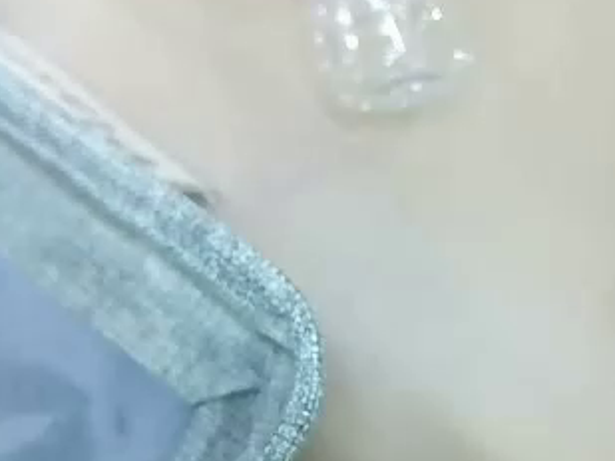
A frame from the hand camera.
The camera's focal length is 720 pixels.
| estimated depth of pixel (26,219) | 25.5 centimeters |
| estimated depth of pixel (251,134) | 27.8 centimeters |
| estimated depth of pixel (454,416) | 25.6 centimeters |
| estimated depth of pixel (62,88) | 26.8 centimeters |
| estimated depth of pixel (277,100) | 28.1 centimeters |
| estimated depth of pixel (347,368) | 25.9 centimeters |
